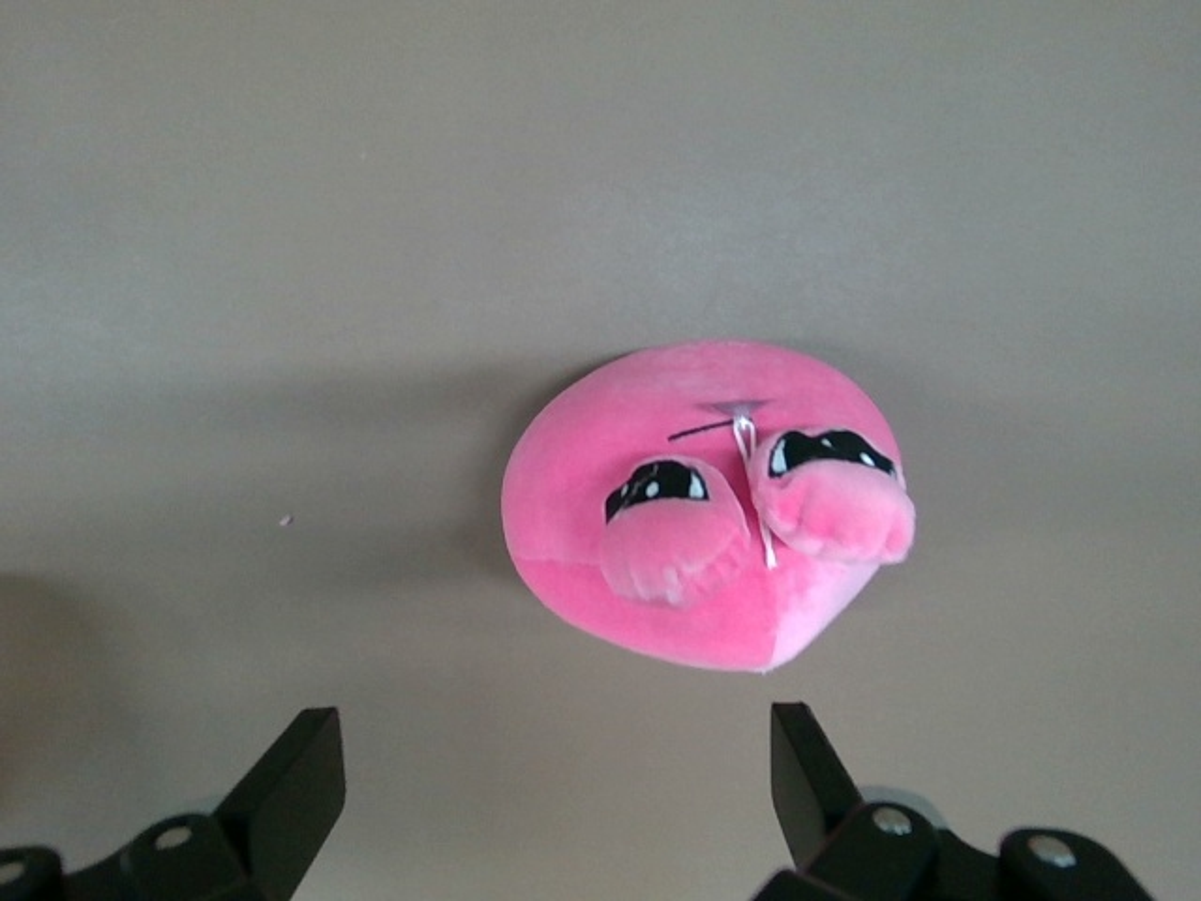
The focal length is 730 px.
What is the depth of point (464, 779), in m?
0.455
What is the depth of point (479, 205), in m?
0.390
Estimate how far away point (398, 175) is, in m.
0.386
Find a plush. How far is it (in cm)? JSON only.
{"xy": [702, 498], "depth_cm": 23.3}
